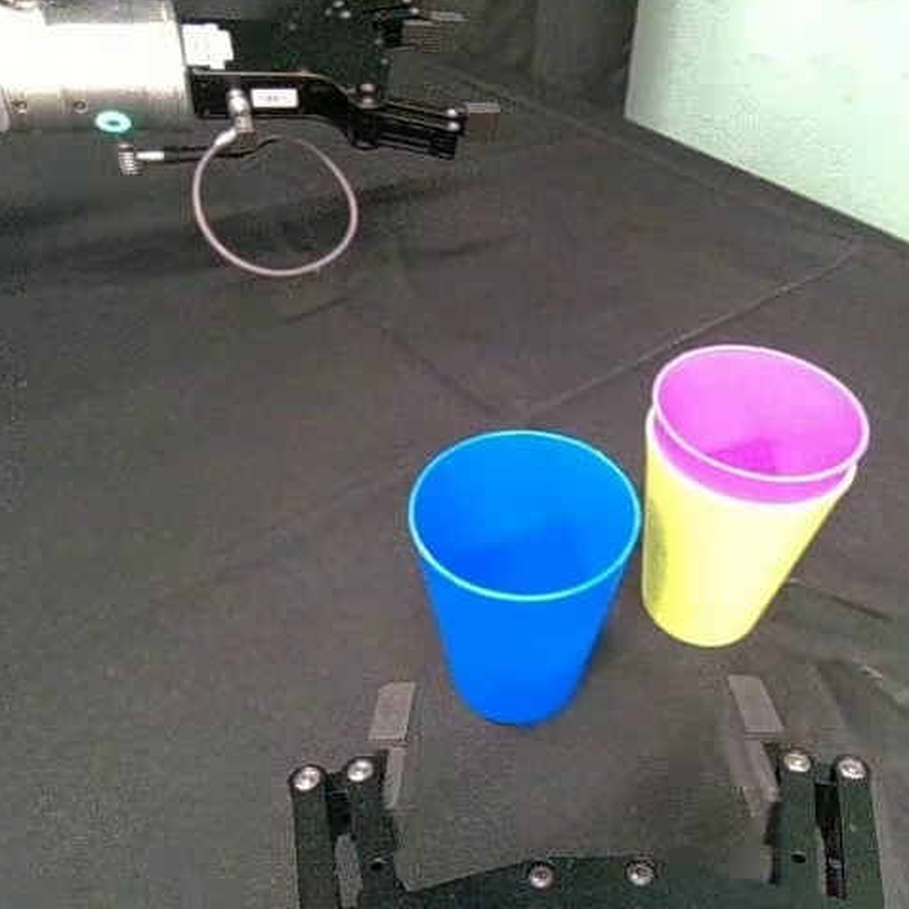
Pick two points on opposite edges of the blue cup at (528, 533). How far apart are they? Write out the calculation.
True span: about 8.8 cm
Edges: (502, 433), (572, 695)
Span in pixels = sqrt((572 - 502)^2 + (695 - 433)^2) = 271 px
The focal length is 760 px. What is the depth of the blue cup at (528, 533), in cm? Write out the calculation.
Distance from the camera = focal length * true span / span in pixels = 760 * 8.8 / 271 = 24.7 cm
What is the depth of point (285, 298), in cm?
43.5
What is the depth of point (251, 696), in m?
0.25
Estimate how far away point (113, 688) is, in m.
0.25
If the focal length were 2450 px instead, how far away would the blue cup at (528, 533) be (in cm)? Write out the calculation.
Distance from the camera = focal length * true span / span in pixels = 2450 * 8.8 / 271 = 79.6 cm
